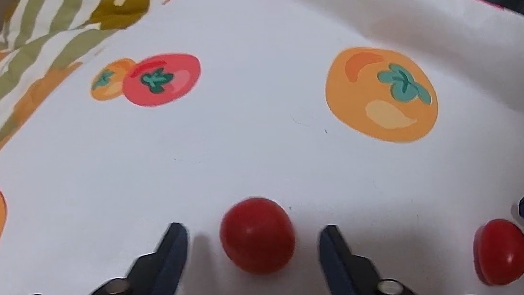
(1) Depth reading at the round tomato located at (162, 78)? Round it. Tell me briefly.
Solution: I'd say 21 cm.
(2) Please check if the small red tomato located at (255, 230)'s width goes beyond 1.7 cm.
Solution: Yes
(3) How much distance separates the camera from the small red tomato located at (255, 230)? Round it. Tell me briefly.
Solution: Close to 11 cm.
